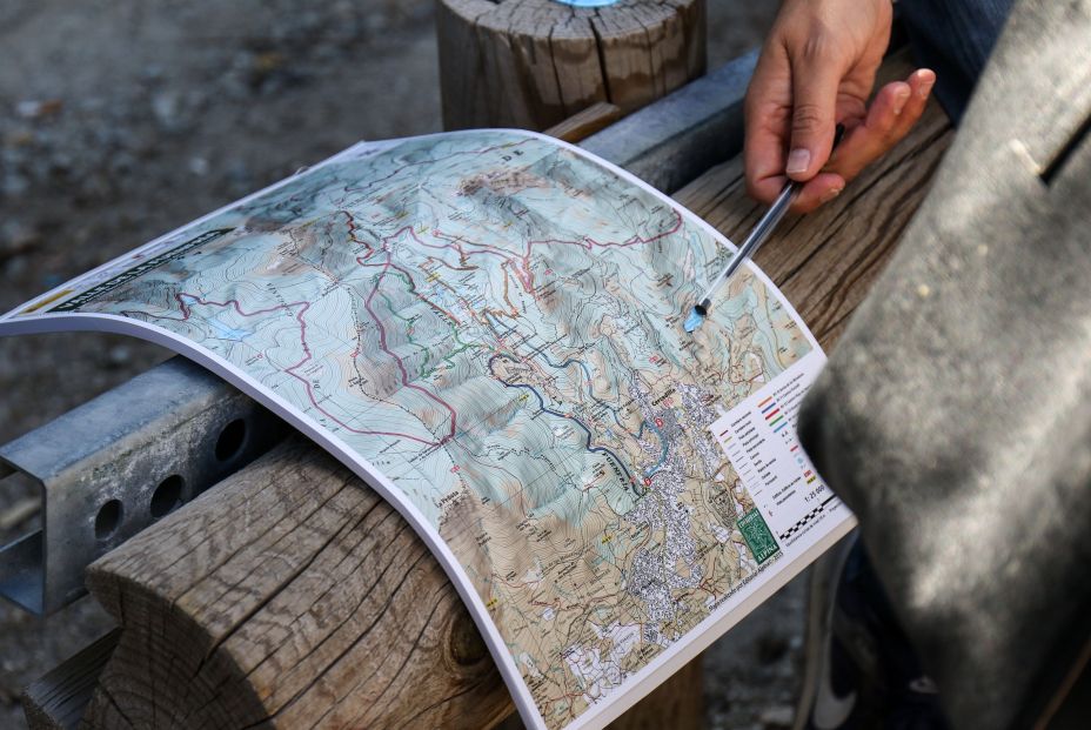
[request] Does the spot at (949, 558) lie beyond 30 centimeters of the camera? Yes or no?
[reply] yes
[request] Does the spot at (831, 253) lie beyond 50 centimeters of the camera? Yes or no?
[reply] yes
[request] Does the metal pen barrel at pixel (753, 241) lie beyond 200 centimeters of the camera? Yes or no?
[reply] no
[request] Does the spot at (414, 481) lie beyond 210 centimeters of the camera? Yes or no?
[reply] no
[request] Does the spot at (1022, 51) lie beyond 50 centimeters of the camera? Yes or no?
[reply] yes
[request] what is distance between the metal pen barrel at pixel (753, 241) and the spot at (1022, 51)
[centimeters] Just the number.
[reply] 38.1
